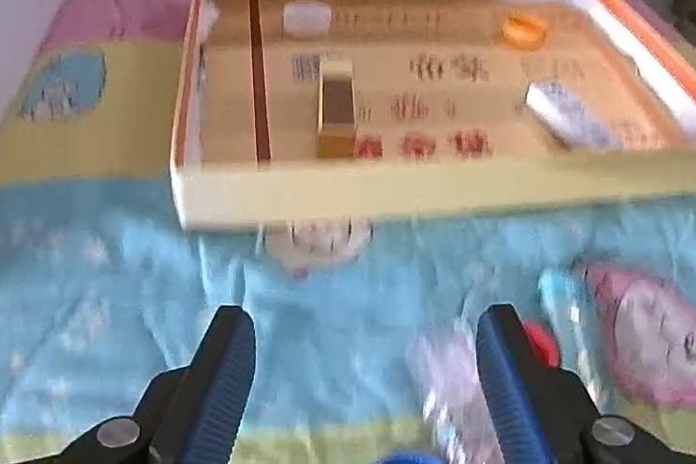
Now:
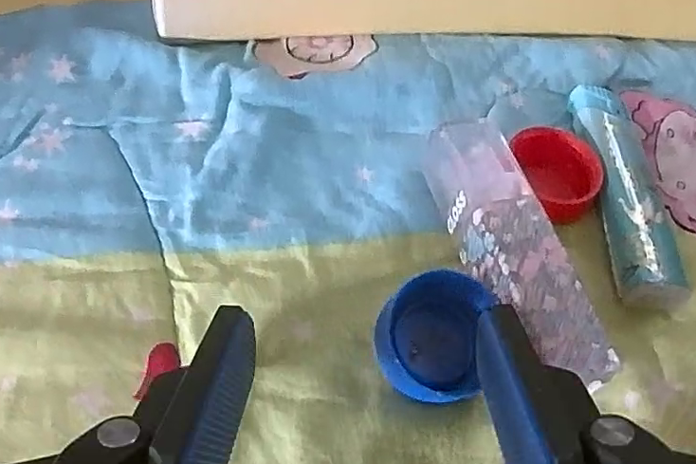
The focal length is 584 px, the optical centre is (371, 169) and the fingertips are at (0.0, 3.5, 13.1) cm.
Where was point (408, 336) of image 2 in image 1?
out of view
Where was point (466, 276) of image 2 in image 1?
[432, 459]
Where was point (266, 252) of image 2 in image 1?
[277, 434]
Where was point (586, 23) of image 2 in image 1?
[562, 197]
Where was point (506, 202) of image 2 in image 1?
[468, 404]
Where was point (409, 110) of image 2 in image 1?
[396, 301]
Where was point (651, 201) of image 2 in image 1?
[601, 380]
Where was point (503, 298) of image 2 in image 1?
out of view
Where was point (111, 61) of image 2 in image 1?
[139, 247]
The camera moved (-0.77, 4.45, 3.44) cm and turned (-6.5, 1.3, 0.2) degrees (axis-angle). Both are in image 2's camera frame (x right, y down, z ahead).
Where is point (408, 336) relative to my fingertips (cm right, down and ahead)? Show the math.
In image 1: out of view, so can't triangulate
Estimated depth ≈ 13.3 cm
Right of the camera = (x - centre x) × depth / focal length = (408 - 371) × 13.3 / 584 = 0.8 cm
Down from the camera = (y - centre y) × depth / focal length = (336 - 169) × 13.3 / 584 = 3.8 cm
Offset = (right, down, depth) - fingertips = (0.8, 3.8, 13.3) - (0.0, 3.5, 13.1) = (0.8, 0.3, 0.2) cm
If I closed now, would that point be between the fingertips? yes
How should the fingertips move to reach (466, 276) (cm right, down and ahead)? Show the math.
In image 1: (432, 459)
Lens distortion: too large to triangulate
Estimated depth ≈ 13.6 cm
Right of the camera = (x - centre x) × depth / focal length = (466 - 371) × 13.6 / 584 = 2.2 cm
Down from the camera = (y - centre y) × depth / focal length = (276 - 169) × 13.6 / 584 = 2.5 cm
Offset = (right, down, depth) - fingertips = (2.2, 2.5, 13.6) - (0.0, 3.5, 13.1) = (2.2, -1.0, 0.5) cm
If I closed now, would that point be between the fingertips? maybe
